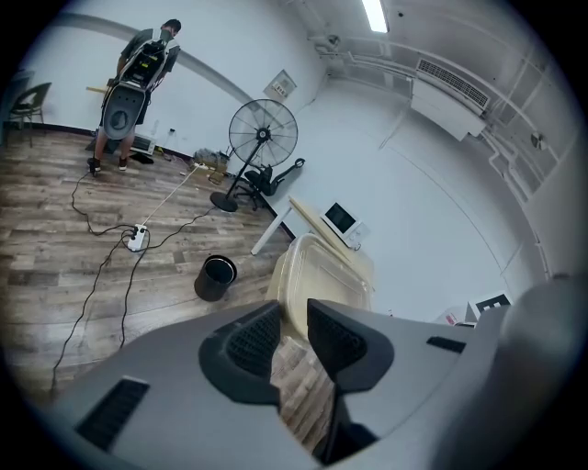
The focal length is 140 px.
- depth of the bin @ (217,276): 992 mm
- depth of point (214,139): 2069 mm
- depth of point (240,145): 1459 mm
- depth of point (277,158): 1660 mm
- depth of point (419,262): 1518 mm
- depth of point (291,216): 2597 mm
